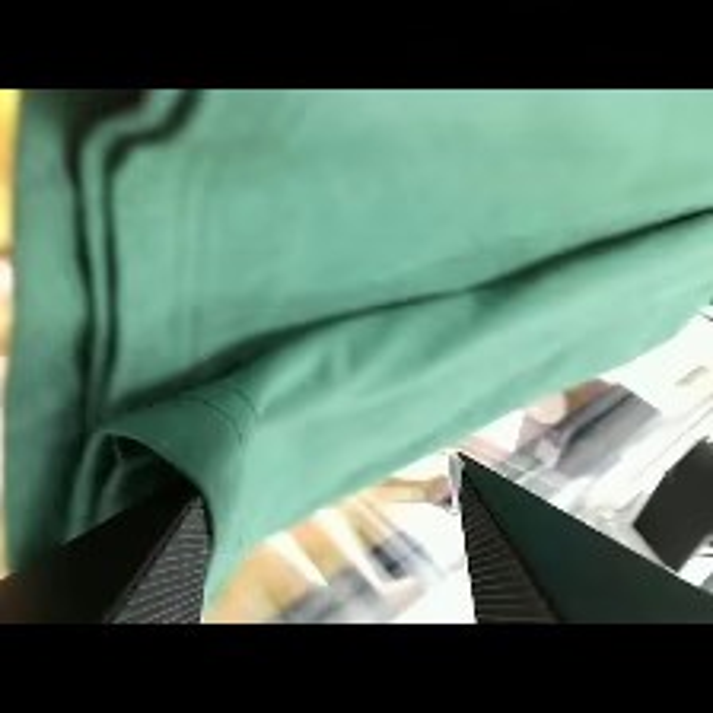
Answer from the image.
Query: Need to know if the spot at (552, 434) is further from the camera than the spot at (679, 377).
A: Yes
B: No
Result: B
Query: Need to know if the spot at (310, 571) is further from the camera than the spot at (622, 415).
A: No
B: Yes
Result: A
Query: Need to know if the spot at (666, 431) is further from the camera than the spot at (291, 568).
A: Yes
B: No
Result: A
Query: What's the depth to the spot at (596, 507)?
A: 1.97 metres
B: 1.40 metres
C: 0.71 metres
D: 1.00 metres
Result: C
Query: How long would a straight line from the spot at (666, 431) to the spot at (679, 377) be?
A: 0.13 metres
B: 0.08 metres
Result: B
